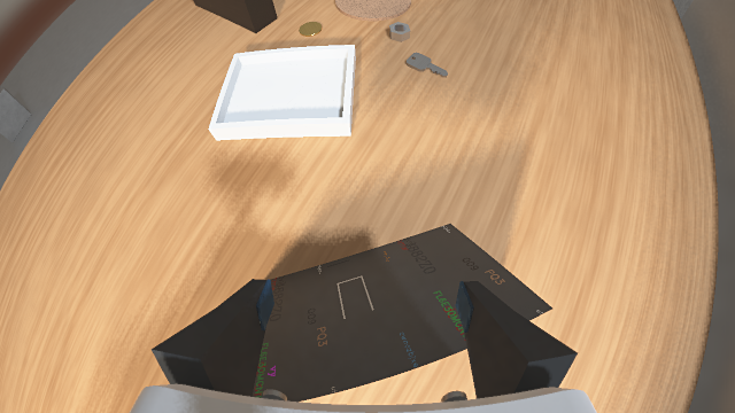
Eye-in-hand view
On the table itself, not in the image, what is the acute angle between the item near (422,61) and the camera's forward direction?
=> 51 deg
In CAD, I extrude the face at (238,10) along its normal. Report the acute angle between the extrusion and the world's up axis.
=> 90 deg
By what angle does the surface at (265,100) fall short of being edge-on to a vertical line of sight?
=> 90 deg
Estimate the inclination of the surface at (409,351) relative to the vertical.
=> 39 deg
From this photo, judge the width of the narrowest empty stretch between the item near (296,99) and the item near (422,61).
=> 4.7 centimeters
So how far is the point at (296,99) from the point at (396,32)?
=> 12.0 centimeters
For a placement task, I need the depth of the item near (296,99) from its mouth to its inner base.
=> 1.2 centimeters
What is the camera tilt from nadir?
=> 22 deg
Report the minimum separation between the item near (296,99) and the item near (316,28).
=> 3.7 centimeters
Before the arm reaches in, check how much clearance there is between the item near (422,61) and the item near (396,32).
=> 2.2 centimeters
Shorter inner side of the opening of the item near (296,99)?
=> 8.0 centimeters
